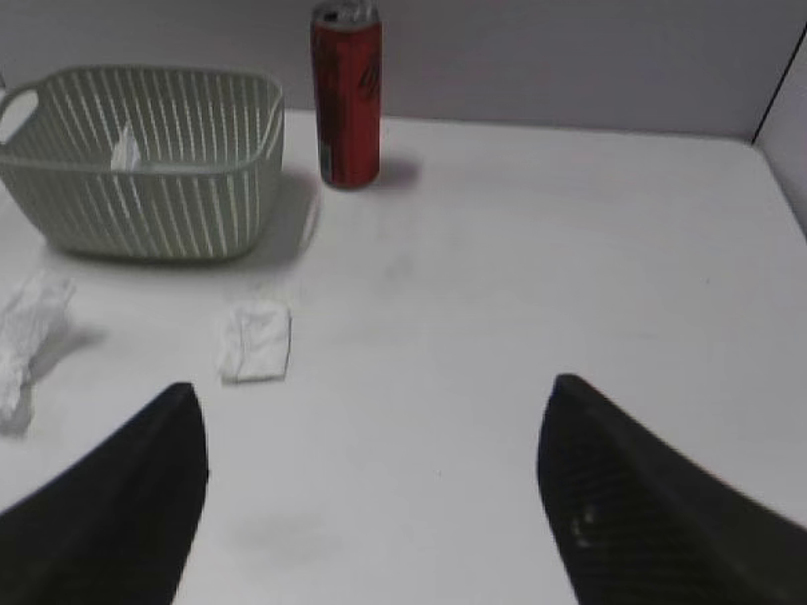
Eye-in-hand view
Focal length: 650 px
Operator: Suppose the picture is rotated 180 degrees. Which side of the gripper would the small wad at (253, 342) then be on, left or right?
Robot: right
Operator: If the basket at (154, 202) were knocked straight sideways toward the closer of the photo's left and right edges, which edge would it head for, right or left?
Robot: left
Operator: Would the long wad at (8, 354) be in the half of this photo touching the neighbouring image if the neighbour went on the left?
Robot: yes
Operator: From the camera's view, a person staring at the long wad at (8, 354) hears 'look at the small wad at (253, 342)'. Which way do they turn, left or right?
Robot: right
